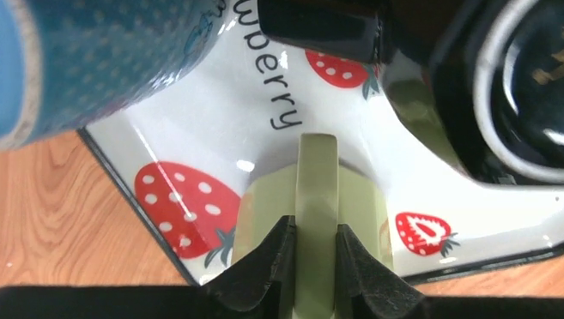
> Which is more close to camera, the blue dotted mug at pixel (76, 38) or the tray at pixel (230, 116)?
The blue dotted mug.
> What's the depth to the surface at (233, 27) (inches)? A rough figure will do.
7 inches.
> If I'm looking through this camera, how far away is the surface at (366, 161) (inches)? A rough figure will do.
8 inches.
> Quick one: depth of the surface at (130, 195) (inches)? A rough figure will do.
9 inches.
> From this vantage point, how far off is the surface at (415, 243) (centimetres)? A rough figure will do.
23 centimetres.
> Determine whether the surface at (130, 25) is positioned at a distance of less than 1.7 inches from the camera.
No.
